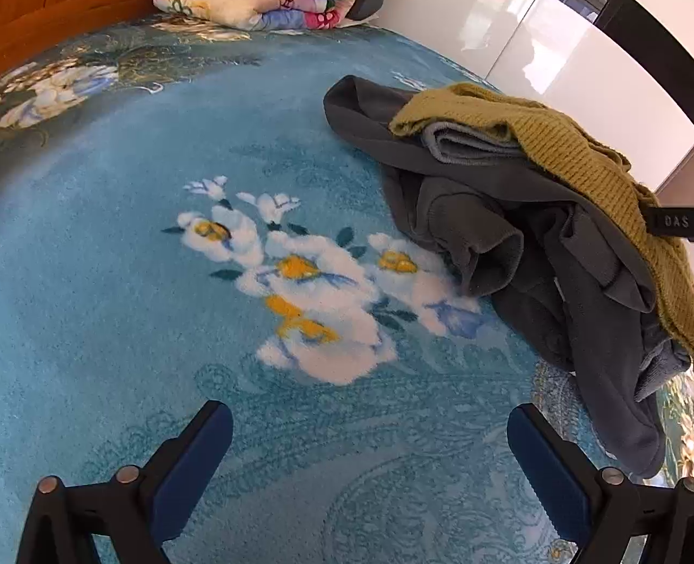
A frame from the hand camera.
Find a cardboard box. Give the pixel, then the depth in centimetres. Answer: This photo doesn't show any cardboard box.
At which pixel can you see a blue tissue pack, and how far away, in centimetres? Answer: No blue tissue pack in view, so I can't say.
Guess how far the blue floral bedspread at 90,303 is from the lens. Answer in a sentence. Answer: In this image, the depth of the blue floral bedspread at 90,303 is roughly 13.8 centimetres.
